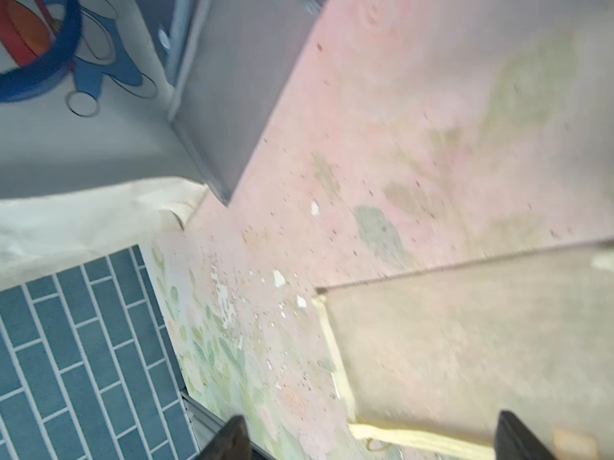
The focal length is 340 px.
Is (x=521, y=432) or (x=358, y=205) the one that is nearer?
(x=521, y=432)

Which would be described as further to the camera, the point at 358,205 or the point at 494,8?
the point at 358,205

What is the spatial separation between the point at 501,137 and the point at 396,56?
72 millimetres

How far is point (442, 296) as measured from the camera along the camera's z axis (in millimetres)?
197

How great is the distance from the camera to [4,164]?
1.056 feet

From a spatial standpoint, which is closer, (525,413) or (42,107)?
(525,413)

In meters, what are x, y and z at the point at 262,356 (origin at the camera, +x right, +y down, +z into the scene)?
(-0.048, 0.139, 0.420)

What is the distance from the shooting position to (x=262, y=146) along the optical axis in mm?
306

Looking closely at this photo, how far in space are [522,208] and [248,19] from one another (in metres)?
0.236

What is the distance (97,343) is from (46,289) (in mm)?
124

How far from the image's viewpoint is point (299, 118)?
259mm

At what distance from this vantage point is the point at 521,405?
174 mm

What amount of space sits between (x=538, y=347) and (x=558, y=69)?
0.403ft

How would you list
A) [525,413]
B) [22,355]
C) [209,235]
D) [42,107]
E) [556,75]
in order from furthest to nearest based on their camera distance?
1. [22,355]
2. [209,235]
3. [42,107]
4. [525,413]
5. [556,75]

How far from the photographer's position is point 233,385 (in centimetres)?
52.0

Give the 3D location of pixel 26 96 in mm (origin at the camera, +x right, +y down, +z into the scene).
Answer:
(-230, -105, 333)

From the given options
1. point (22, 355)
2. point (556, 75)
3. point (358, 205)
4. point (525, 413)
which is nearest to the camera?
point (556, 75)

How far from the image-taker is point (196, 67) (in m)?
0.350

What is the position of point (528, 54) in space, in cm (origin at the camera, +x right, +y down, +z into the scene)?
(9.5, -7.0, 13.4)

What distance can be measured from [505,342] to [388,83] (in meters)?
0.149

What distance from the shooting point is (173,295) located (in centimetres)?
63.8

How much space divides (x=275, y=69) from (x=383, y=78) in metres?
0.101

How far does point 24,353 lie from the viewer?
65.5 cm
